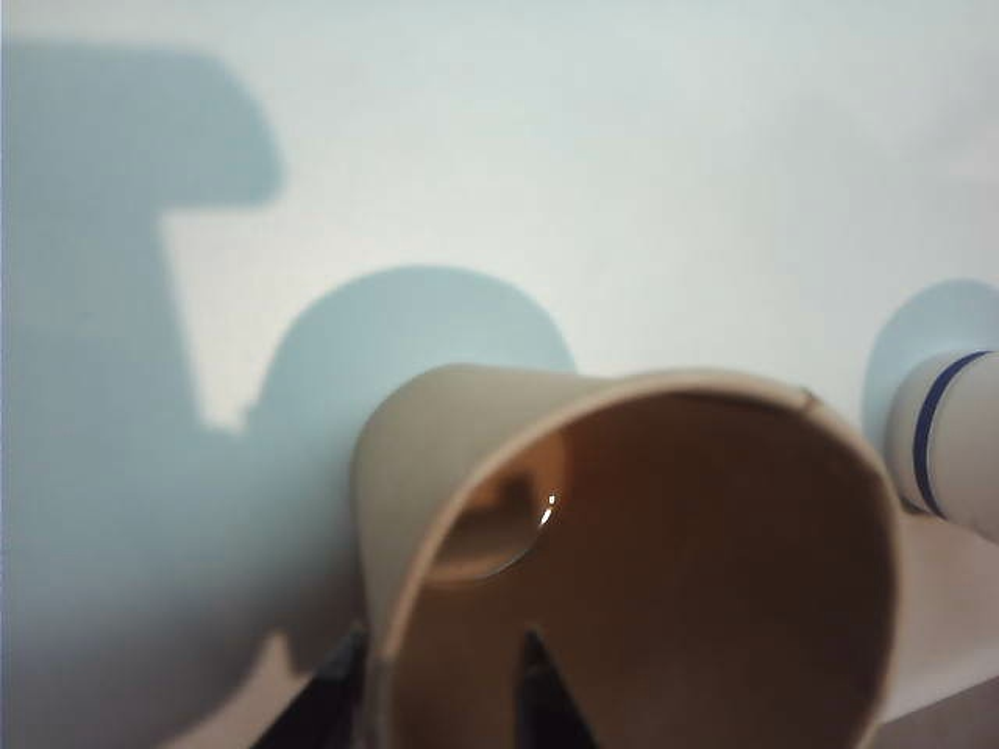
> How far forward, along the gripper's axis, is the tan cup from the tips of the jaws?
Roughly 4.7 cm ahead of the tips.
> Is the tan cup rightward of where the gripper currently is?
Yes
